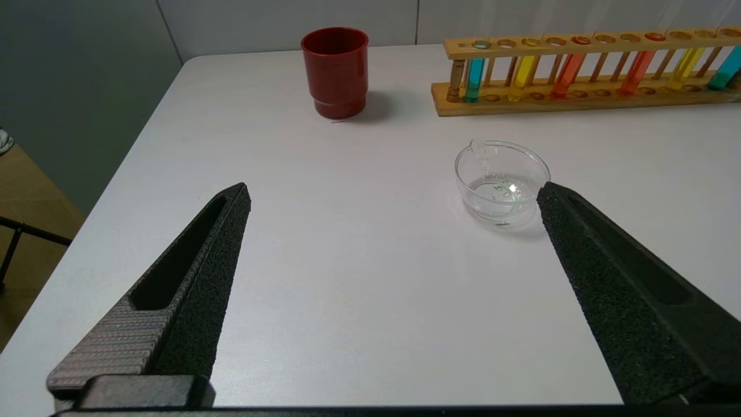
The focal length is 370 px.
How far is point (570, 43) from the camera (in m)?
0.430
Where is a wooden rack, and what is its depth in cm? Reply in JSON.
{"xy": [593, 90], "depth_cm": 49.2}
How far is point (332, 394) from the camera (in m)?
0.261
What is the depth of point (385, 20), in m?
0.609
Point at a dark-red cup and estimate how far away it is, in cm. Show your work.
Location: (336, 45)
Edge pixels: (334, 27), (334, 118)
Apparent size = 118 - 27 = 91 px
Physical size ~ 11.6 cm
Distance from the camera = focal length * physical size / apparent size = 370 * 11.6 / 91 = 47.2 cm
